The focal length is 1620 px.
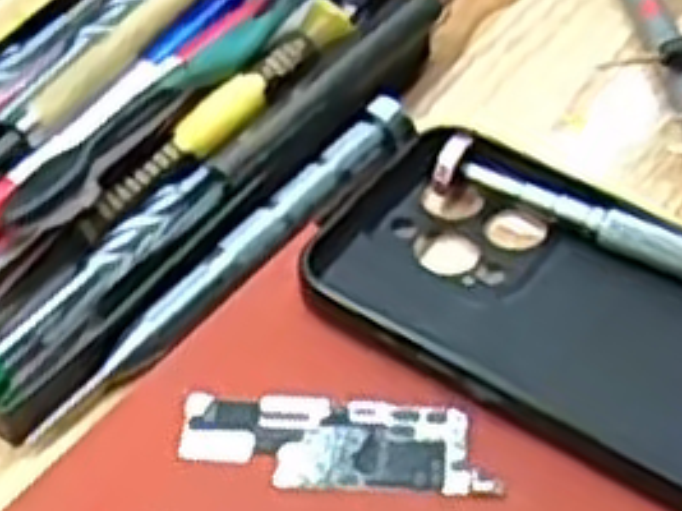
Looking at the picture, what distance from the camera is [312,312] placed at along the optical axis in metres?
0.407

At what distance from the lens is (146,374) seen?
402 millimetres

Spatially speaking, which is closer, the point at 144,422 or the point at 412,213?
the point at 144,422

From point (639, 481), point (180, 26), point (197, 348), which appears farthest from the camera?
point (180, 26)

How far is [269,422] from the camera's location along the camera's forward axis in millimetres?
388

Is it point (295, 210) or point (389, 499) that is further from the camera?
point (295, 210)

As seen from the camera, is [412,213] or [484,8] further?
[484,8]

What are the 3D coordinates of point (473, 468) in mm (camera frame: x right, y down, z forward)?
(30, 49, 379)

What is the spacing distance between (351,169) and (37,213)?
8.5 cm

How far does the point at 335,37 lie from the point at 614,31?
86 millimetres

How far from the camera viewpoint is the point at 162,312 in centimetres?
41.1

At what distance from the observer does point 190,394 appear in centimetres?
39.6

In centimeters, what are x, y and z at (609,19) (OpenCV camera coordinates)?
(8.0, -7.0, 48.5)

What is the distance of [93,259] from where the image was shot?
42.0 centimetres

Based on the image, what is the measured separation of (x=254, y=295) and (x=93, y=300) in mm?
41

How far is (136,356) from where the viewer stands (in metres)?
0.405

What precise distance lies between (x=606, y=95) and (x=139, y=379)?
0.513 feet

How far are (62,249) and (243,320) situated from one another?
0.183ft

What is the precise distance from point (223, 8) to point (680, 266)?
149mm

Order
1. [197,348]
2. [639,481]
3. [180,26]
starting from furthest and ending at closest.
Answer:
[180,26]
[197,348]
[639,481]

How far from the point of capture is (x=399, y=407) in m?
0.391

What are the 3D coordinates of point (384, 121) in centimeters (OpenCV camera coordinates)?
(1.2, -3.6, 44.0)

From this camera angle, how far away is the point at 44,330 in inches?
15.98
